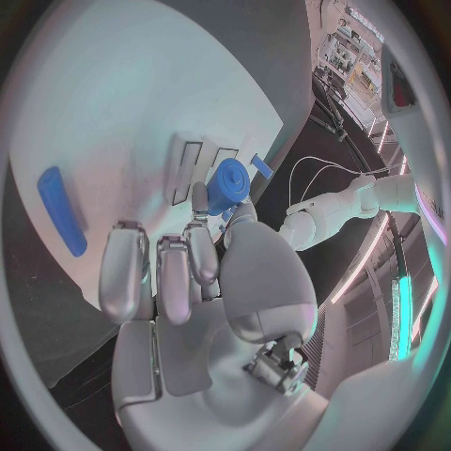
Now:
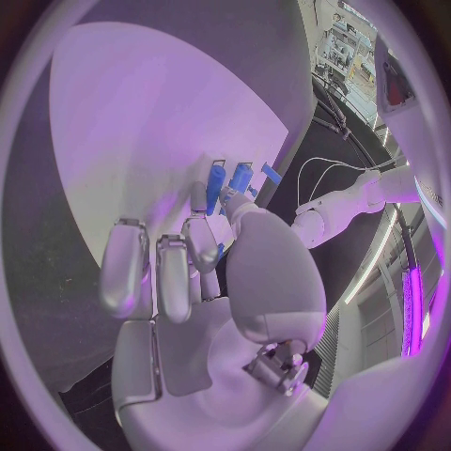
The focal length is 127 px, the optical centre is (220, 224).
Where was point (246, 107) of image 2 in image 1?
[233, 83]
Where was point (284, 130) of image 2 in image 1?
[279, 121]
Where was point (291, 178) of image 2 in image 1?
[284, 174]
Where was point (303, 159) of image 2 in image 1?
[296, 156]
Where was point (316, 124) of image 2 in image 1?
[312, 122]
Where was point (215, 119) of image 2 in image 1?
[191, 92]
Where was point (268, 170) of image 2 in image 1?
[259, 163]
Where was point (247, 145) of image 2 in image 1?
[234, 130]
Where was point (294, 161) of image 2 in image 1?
[287, 158]
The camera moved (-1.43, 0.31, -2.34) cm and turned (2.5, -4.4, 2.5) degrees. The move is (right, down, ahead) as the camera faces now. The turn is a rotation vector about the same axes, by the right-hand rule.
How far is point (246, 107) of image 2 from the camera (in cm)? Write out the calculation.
Match in image 1: (233, 83)
Lens distortion: too large to triangulate
Depth by eye ≈ 11.7 cm
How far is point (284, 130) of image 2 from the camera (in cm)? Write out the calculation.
Match in image 1: (279, 121)
Lens distortion: too large to triangulate
Depth by eye ≈ 24.5 cm
